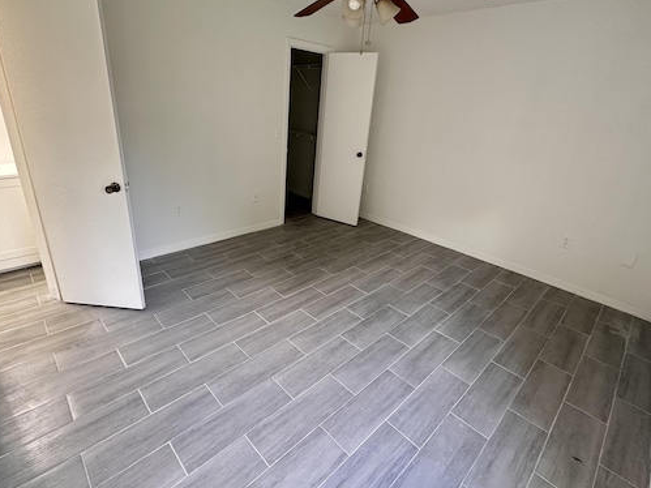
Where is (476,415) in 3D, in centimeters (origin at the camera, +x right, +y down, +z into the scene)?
(82, 93, 186)

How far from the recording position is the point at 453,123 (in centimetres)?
357

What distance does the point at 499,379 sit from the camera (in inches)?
83.5

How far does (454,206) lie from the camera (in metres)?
3.81

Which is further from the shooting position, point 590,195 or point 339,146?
point 339,146

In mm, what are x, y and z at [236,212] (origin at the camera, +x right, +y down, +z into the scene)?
(-1062, -388, 3673)

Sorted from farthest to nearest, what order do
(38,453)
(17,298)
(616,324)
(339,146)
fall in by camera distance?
(339,146), (616,324), (17,298), (38,453)

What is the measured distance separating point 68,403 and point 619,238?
4165mm

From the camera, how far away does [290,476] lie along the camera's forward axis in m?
1.46

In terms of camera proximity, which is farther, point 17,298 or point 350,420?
point 17,298

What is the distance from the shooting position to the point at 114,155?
1974 millimetres

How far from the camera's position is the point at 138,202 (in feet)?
9.34

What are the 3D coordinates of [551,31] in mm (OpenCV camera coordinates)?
(1950, -1858, 2806)

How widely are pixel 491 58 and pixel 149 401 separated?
402cm

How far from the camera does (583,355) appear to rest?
7.91 feet

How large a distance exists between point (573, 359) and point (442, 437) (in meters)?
1.30

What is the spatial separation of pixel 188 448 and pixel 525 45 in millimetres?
4012

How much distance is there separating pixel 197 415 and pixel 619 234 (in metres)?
3.55

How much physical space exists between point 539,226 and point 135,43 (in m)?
4.04

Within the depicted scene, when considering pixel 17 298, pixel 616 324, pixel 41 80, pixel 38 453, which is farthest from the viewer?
pixel 616 324

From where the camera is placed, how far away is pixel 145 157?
2751mm

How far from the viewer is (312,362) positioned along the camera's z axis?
208cm

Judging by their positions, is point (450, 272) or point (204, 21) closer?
point (204, 21)
